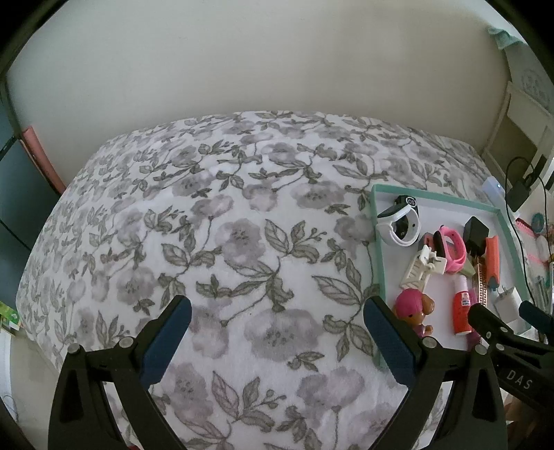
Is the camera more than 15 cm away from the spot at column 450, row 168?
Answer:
Yes.
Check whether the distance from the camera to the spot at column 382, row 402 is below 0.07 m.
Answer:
No.
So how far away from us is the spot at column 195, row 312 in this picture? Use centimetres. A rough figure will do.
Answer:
22 cm.
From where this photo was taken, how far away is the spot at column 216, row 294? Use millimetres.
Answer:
233 mm.
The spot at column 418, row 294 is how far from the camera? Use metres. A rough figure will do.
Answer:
0.17 m.
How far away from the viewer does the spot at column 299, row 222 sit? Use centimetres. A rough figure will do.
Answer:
28 cm.
